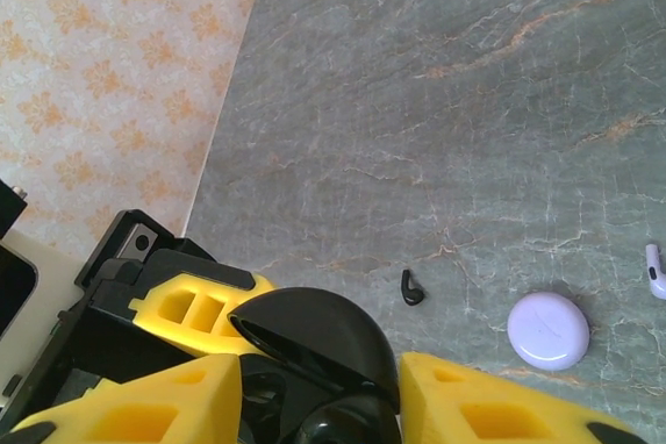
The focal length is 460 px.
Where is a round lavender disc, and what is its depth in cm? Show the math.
Position in the image: (548, 330)
Edges: (548, 292), (548, 370)
Size in pixels = 370 - 292 = 78 px
Real size ~ 4.9 cm
Depth = focal length * real size / size in pixels = 460 * 4.9 / 78 = 28.9 cm
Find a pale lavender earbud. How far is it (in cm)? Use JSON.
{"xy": [659, 274], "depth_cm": 25.9}
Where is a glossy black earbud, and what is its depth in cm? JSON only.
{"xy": [345, 438], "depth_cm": 9.2}
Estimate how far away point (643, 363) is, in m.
0.27
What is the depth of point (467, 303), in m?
0.35
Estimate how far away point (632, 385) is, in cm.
26.8
